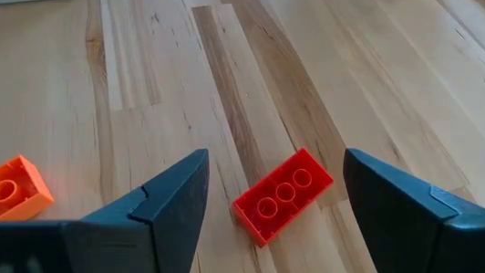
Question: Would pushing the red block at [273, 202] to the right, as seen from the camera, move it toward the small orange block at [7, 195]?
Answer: No.

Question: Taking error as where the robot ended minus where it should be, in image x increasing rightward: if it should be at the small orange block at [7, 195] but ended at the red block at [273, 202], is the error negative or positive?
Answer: Positive.

